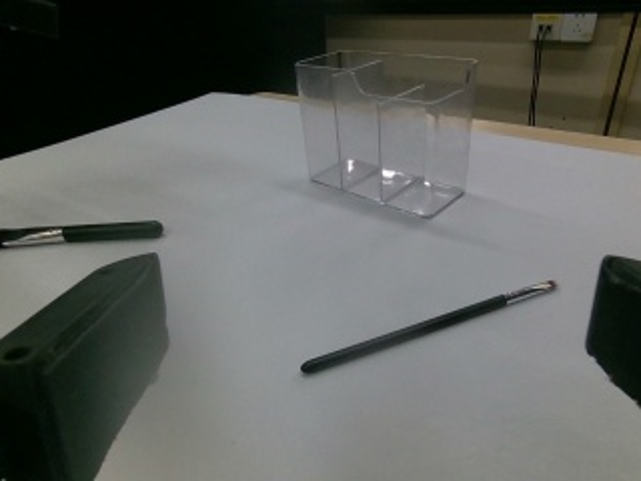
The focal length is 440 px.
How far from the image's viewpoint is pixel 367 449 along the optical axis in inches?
6.75

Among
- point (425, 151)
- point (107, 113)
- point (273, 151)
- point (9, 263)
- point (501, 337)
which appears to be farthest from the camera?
point (107, 113)

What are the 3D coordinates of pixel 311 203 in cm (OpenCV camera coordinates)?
(-0.7, -3.0, 35.3)

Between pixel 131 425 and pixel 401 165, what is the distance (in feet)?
0.737

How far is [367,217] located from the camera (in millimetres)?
326

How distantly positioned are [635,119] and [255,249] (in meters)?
1.421

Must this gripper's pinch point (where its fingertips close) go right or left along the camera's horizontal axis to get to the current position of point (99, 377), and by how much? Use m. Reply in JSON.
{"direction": "left", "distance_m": 0.046}

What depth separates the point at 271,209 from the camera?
35.1 cm

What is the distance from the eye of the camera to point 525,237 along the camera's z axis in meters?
0.283

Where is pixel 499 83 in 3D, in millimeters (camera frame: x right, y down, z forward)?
(596, -523, 1418)

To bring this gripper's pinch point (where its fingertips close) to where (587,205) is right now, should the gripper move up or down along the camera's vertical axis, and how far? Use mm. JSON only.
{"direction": "up", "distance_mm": 32}

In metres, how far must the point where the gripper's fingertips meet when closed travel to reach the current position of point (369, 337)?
0.119

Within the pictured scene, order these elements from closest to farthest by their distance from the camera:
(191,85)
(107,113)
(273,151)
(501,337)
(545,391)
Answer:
(545,391) < (501,337) < (273,151) < (107,113) < (191,85)

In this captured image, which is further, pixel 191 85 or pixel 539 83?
pixel 539 83

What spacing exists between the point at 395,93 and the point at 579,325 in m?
0.220

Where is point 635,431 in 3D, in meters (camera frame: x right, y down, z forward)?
(0.123, 0.075, 0.164)

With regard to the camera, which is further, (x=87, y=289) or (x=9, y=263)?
(x=9, y=263)

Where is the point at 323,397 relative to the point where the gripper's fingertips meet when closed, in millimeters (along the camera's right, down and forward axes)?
(-11, 64, 82)

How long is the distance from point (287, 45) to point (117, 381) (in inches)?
52.62

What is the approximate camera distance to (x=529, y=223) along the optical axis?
0.296 metres

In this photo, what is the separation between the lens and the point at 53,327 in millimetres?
62

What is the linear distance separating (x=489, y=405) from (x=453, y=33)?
59.35 inches

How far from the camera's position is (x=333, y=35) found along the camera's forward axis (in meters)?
1.691

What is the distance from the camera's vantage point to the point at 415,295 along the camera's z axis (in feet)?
0.808

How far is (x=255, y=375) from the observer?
0.209 metres

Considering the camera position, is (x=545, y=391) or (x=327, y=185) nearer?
(x=545, y=391)

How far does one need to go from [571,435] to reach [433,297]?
3.75 inches
